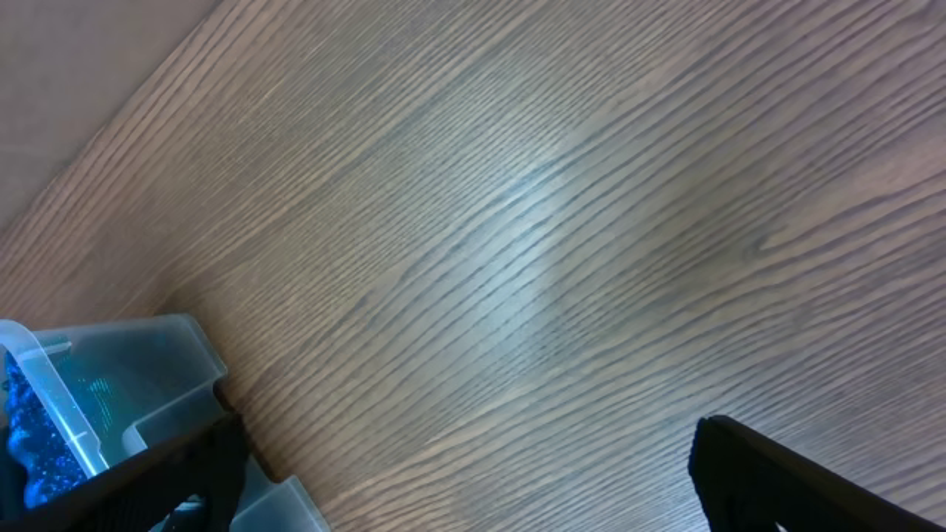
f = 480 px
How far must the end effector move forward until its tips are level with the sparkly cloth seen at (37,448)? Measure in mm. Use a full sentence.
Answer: The forward offset of the sparkly cloth from the gripper's fingertips along the gripper's axis is 153mm.
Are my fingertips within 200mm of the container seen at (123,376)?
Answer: no
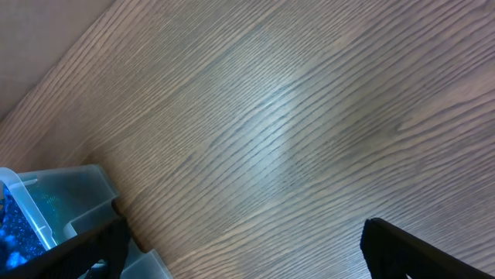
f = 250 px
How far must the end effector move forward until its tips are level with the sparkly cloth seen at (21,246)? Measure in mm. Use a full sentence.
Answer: The forward offset of the sparkly cloth from the gripper's fingertips along the gripper's axis is 149mm.
